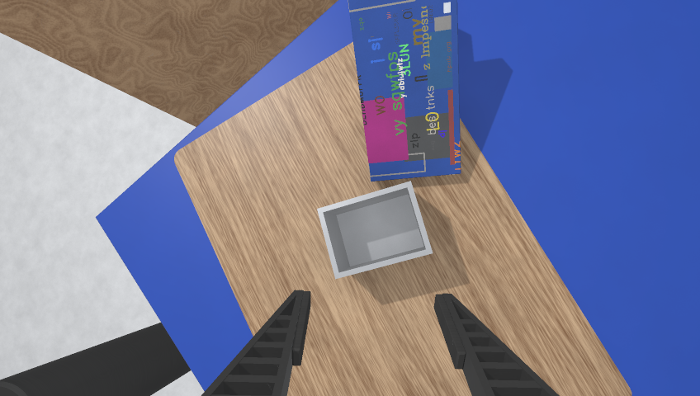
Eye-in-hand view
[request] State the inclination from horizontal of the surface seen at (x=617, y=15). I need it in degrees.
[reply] 0 degrees
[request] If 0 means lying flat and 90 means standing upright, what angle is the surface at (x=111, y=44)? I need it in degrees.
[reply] 90 degrees
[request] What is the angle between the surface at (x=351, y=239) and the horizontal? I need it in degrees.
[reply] 0 degrees
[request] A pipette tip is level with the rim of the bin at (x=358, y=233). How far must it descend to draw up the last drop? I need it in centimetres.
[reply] 4.5 cm
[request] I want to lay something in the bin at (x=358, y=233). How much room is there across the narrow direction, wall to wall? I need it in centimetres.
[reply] 4.5 cm
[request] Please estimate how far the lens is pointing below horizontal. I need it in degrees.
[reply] 78 degrees
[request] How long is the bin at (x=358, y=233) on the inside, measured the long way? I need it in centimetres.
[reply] 6.4 cm
